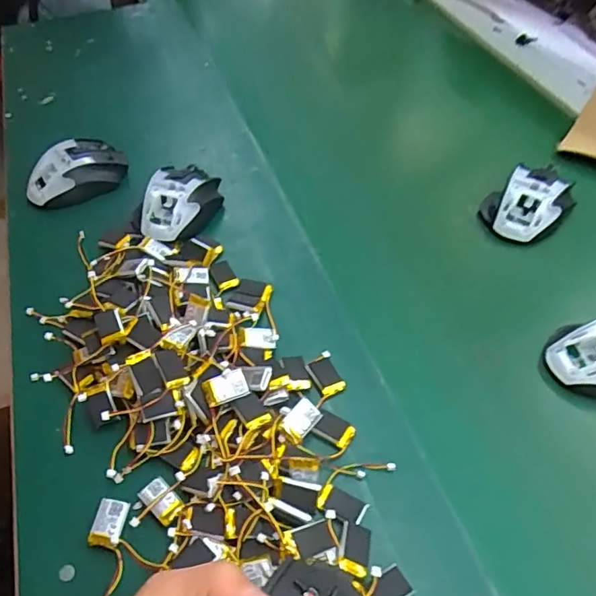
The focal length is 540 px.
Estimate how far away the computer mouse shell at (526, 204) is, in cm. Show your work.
Endpoints: (555, 169), (493, 235)
Physical span ≈ 9.2 cm
Apparent span = sqrt((555 - 493)^2 + (235 - 169)^2) = 91 px
Distance from the camera = focal length * physical span / apparent span = 540 * 9.2 / 91 = 54.6 cm
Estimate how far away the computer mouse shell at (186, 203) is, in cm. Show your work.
Endpoints: (141, 204), (222, 204)
Physical span ≈ 8.4 cm
Apparent span = 222 - 141 = 81 px
Distance from the camera = focal length * physical span / apparent span = 540 * 8.4 / 81 = 56.0 cm
